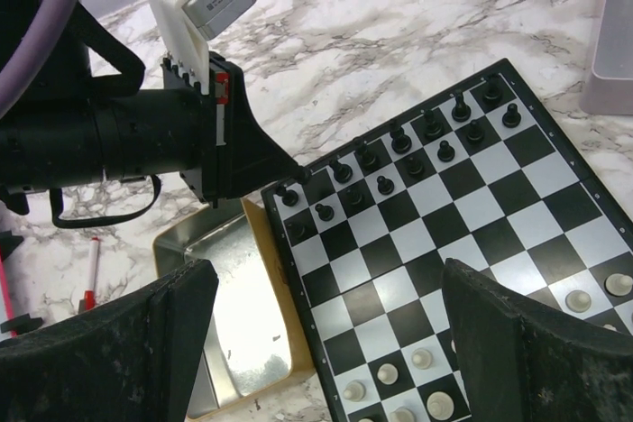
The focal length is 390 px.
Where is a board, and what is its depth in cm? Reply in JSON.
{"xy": [509, 207], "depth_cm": 32.9}
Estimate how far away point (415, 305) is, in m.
0.332
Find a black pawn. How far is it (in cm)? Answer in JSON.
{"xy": [511, 117], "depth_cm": 34.6}
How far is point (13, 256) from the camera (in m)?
0.568
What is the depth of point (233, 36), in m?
0.546
